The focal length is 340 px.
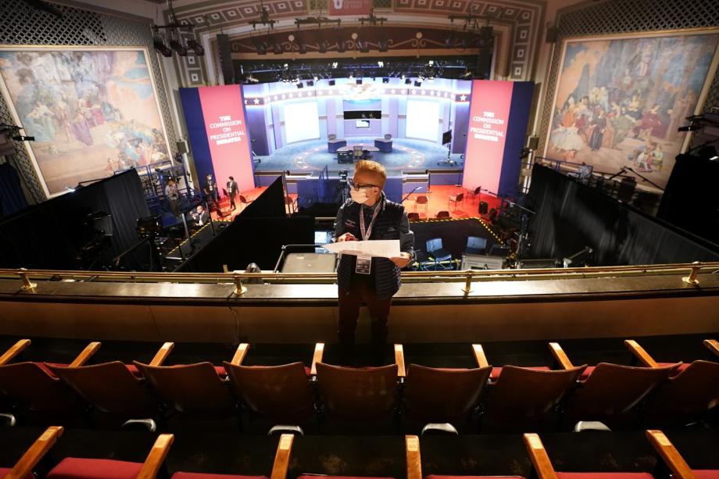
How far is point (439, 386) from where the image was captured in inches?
80.2

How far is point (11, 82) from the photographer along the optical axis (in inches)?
308

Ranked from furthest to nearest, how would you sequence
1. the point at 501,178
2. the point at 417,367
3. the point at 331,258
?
1. the point at 501,178
2. the point at 331,258
3. the point at 417,367

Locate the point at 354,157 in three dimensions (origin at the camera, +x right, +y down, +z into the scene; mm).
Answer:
(-254, -4028, 16826)

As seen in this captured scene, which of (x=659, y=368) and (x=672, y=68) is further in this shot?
(x=672, y=68)

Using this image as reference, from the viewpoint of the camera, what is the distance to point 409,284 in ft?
9.54

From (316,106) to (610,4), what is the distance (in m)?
15.1

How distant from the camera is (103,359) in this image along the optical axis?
3.03 m

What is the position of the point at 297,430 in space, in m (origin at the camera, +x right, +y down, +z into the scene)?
(-0.40, 1.24, 2.24)

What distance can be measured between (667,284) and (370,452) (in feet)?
8.90

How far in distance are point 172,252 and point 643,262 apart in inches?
343

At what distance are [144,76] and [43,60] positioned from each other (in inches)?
103

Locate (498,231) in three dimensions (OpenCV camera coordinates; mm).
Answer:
(3905, -227, 9732)

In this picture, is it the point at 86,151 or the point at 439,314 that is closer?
the point at 439,314

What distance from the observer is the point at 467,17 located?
10.3 meters

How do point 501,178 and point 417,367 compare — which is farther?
point 501,178

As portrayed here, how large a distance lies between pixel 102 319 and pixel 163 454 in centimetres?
195

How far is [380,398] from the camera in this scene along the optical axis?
84.3 inches

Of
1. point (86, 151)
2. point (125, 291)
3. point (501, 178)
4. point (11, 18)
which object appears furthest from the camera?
point (501, 178)

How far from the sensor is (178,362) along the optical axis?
297 centimetres

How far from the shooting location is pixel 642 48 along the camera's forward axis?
8531 millimetres

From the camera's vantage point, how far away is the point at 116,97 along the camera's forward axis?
10010 millimetres

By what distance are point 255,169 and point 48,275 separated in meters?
13.3
